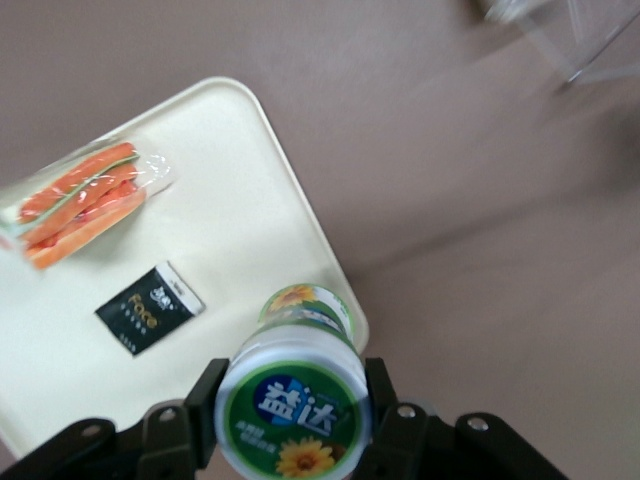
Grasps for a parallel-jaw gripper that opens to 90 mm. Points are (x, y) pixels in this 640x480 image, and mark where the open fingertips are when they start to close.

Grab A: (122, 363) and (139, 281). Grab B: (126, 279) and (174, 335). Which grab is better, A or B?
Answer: B

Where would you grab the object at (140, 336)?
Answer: [[126, 272], [180, 337]]

